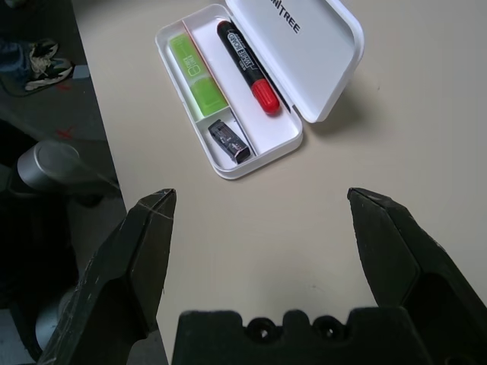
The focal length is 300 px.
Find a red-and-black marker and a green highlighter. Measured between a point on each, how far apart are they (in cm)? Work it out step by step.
Red-and-black marker: pixel (232, 38), depth ≈ 30.4 cm
Green highlighter: pixel (205, 90), depth ≈ 29.1 cm
Gap in the image plane ≈ 6.4 cm
Depth gap = 30.4 - 29.1 = 1.3 cm
Straight-line distance = √(gap in the image plane² + depth gap²) = √(6.4² + 1.3²) = 6.5 cm
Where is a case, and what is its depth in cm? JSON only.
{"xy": [307, 43], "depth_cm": 24.0}
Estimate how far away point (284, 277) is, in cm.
23.0
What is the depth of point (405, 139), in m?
0.254
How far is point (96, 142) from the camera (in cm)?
51.1
